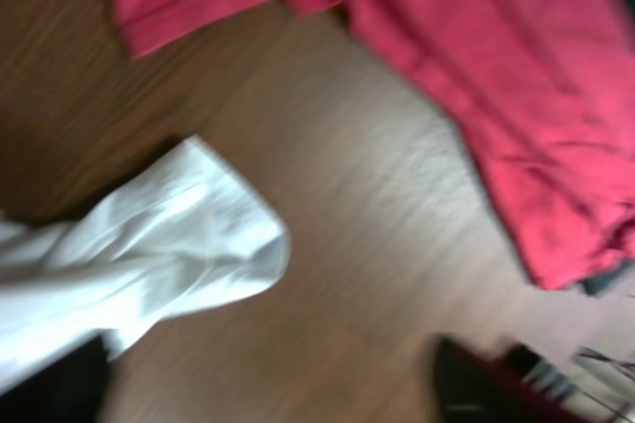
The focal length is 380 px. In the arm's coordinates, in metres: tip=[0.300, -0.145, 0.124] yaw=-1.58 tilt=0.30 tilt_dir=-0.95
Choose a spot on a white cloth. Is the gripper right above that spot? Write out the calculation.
White cloth: pixel (12, 288)
Going straight down, the gripper lands at: (219, 217)
Gap right in the picture ≈ -0.098 m
Gap up in the picture ≈ -0.021 m
Picture right, in the arm's axes = (cos(yaw), sin(yaw)) = (cos(-1.58), sin(-1.58)) = (-0.009, -1.000)
Picture up, in the arm's axes = (-sin(yaw), cos(yaw)) = (1.000, -0.009)
Move = gap right × picture right + gap up × picture up = -0.098 × (-0.009, -1.000) + (-0.021) × (1.000, -0.009) = (-0.020, 0.098) m
Target = tip + move = (0.300, -0.145) + (-0.020, 0.098) = (0.280, -0.047) m
Distance to move = √((-0.020)² + 0.098²) = 0.100 m
Lined up (within 0.02 m)? 0.100 ≥ 0.02, so no
